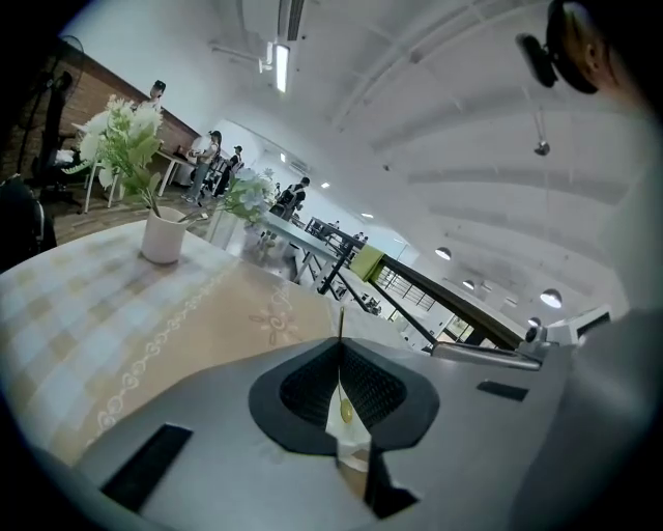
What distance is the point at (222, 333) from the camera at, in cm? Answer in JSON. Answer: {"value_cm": 20}
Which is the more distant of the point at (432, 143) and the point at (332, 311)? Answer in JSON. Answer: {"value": "point at (432, 143)"}
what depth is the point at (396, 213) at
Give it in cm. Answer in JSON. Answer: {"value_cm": 450}
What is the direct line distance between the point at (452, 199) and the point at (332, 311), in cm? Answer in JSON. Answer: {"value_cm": 466}
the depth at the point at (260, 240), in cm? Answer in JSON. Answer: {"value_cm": 301}
